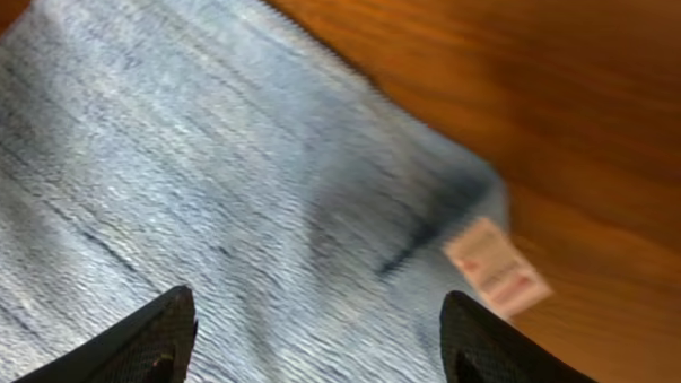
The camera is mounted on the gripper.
Operator: Along the approach axis only, how far from the fingertips to the white tag at <512, 287>?
[A] 39 centimetres [B] 6 centimetres [C] 21 centimetres [D] 11 centimetres
Robot: [B] 6 centimetres
Operator: need to line the fingers up with the white tag at <512, 287>, which way, left or right?
[A] left [B] right
Robot: [B] right
Operator: Is the blue cloth at <185, 154> positioned less than 5 centimetres from the arm's fingertips?
[A] Yes [B] No
Robot: [B] No
